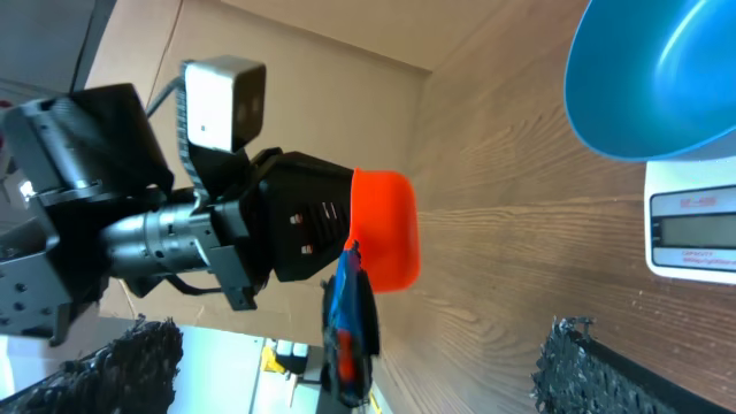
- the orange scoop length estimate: 5.7 centimetres
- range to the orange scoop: 16.6 centimetres
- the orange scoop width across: 3.1 centimetres
